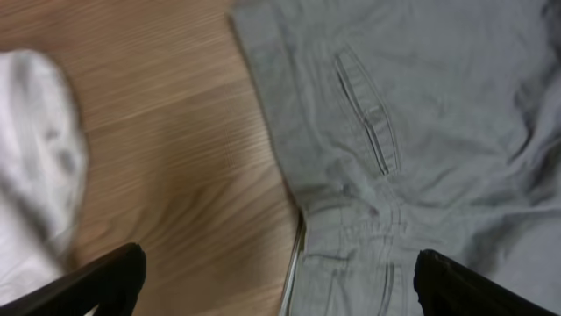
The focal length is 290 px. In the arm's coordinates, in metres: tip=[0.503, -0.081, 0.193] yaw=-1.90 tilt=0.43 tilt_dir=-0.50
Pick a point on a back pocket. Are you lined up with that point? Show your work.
Back pocket: pixel (363, 96)
Spot straight below the gripper: (265, 184)
Gap right in the picture ≈ 0.101 m
Gap up in the picture ≈ 0.093 m
Picture right, in the arm's axes = (cos(yaw), sin(yaw)) = (cos(-1.90), sin(-1.90)) = (-0.323, -0.946)
Picture up, in the arm's axes = (-sin(yaw), cos(yaw)) = (0.946, -0.323)
Move = gap right × picture right + gap up × picture up = 0.101 × (-0.323, -0.946) + 0.093 × (0.946, -0.323) = (0.055, -0.126) m
Target = tip + move = (0.503, -0.081) + (0.055, -0.126) = (0.558, -0.207) m
Distance to move = √(0.055² + (-0.126)²) = 0.137 m
Lined up (within 0.02 m)? 0.137 ≥ 0.02, so no
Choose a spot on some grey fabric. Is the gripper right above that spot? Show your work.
Grey fabric: pixel (408, 84)
Spot straight below the gripper: (265, 184)
Gap right in the picture ≈ 0.150 m
Gap up in the picture ≈ 0.106 m
Picture right, in the arm's axes = (cos(yaw), sin(yaw)) = (cos(-1.90), sin(-1.90)) = (-0.323, -0.946)
Picture up, in the arm's axes = (-sin(yaw), cos(yaw)) = (0.946, -0.323)
Move = gap right × picture right + gap up × picture up = 0.150 × (-0.323, -0.946) + 0.106 × (0.946, -0.323) = (0.052, -0.176) m
Target = tip + move = (0.503, -0.081) + (0.052, -0.176) = (0.555, -0.257) m
Distance to move = √(0.052² + (-0.176)²) = 0.184 m
Lined up (within 0.02 m)? 0.184 ≥ 0.02, so no
